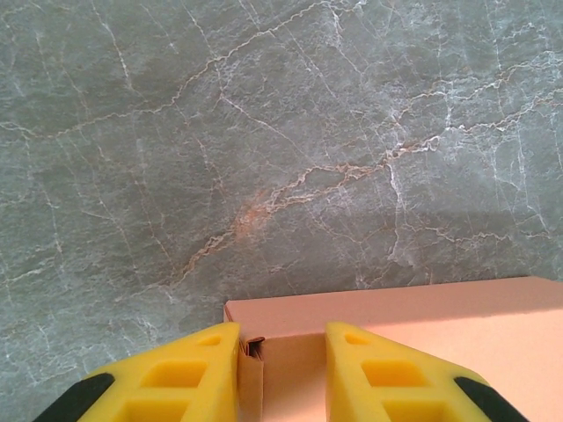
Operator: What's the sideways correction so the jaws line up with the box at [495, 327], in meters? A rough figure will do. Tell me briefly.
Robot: Maybe 0.07 meters to the right.
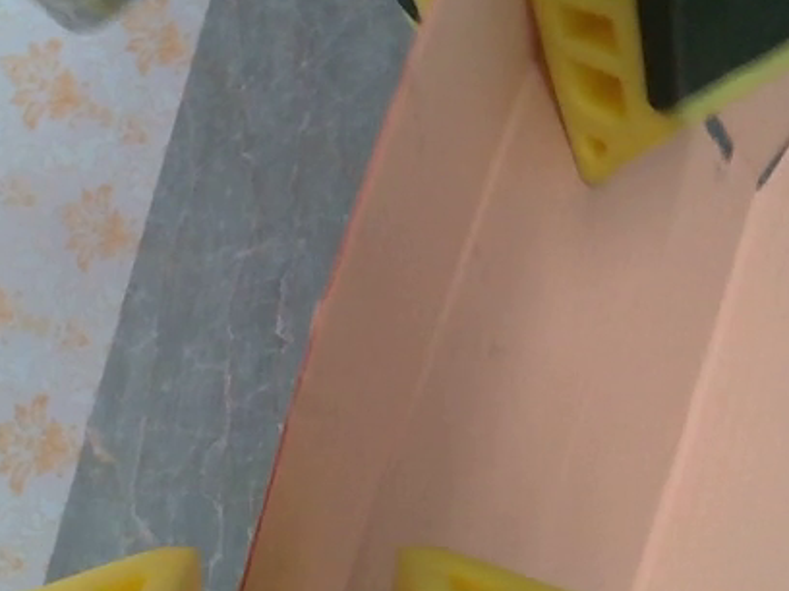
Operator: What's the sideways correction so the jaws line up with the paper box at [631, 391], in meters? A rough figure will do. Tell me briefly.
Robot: Maybe 0.07 meters to the right.
